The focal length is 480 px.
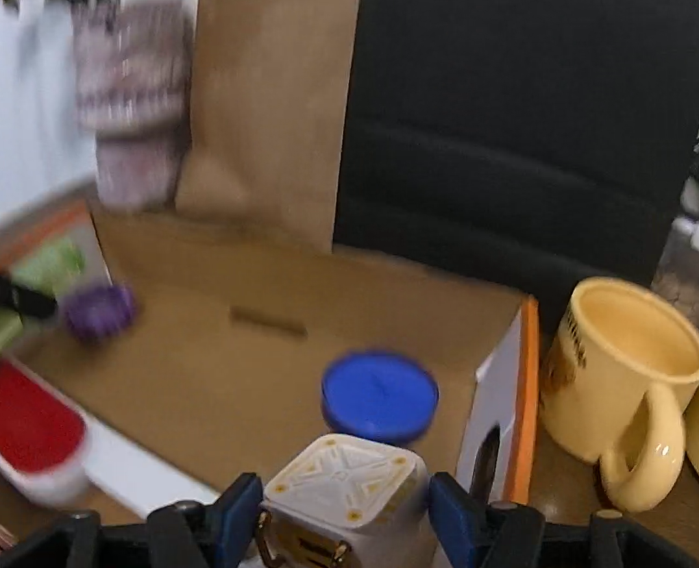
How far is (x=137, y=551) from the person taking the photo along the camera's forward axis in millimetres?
76

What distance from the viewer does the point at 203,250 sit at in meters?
0.324

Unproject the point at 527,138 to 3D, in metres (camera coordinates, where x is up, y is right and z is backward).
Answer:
(0.104, 0.120, -0.307)

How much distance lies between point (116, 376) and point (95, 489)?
0.310 feet

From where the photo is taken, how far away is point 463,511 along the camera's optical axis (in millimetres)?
95

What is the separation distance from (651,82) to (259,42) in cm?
32.5

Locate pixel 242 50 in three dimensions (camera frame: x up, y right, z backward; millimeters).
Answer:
(227, -99, -418)

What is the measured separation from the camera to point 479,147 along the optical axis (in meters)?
0.325

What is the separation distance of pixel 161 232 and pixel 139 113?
7.94 inches

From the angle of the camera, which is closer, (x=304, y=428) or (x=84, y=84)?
(x=304, y=428)

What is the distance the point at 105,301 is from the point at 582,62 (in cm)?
35.9

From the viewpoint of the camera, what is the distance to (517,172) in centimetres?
32.0

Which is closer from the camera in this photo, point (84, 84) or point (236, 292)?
point (236, 292)

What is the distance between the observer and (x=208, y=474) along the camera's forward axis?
0.224 metres

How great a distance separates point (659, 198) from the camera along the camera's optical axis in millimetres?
278

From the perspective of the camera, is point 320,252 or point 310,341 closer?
point 320,252

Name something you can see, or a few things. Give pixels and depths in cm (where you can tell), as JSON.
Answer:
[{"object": "yellow mug", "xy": [621, 382], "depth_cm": 21.6}, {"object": "bottle", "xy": [50, 271]}, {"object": "blue lid", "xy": [379, 396], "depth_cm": 26.1}, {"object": "purple lid", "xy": [98, 307], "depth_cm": 30.4}]

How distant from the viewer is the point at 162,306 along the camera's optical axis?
1.123 feet
